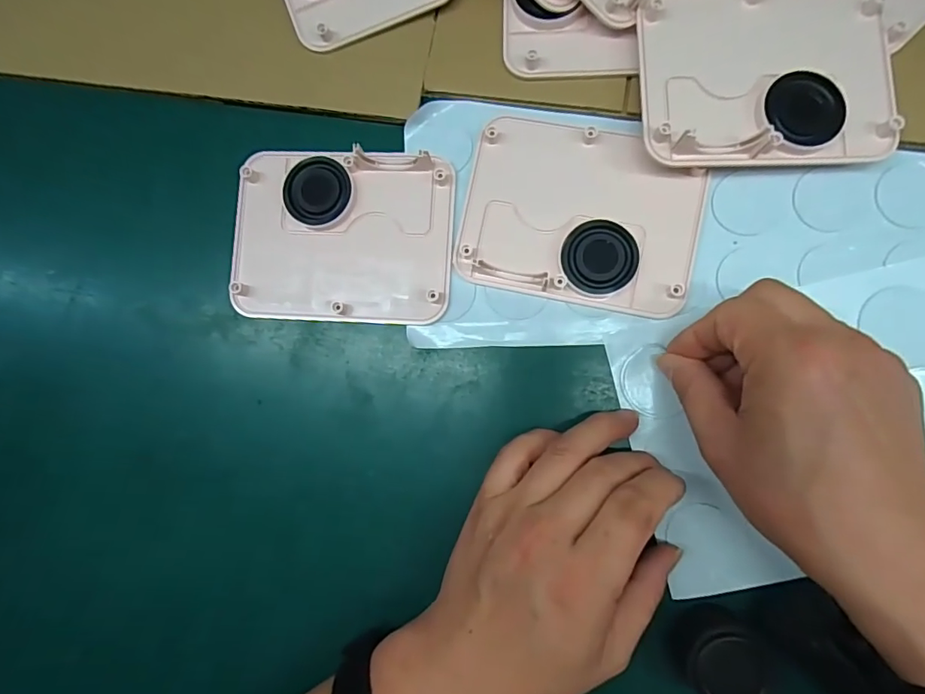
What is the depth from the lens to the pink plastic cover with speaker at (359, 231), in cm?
28.5
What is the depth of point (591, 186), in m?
0.270
